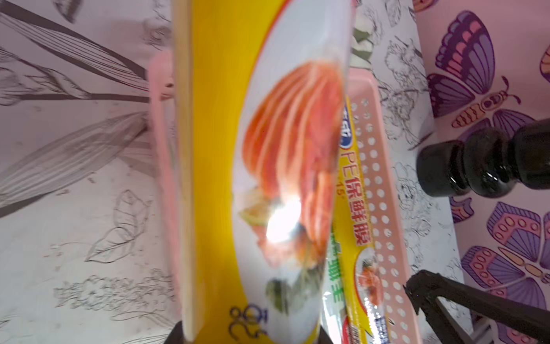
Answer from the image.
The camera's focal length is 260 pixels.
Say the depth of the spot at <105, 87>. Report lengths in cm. About 23.4cm.
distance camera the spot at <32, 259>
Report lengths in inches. About 7.4in.
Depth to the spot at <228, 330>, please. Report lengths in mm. About 58mm.
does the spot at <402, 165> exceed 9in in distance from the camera Yes.
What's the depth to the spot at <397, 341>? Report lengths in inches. About 12.6in.
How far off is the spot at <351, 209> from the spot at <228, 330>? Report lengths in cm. About 22.9cm.
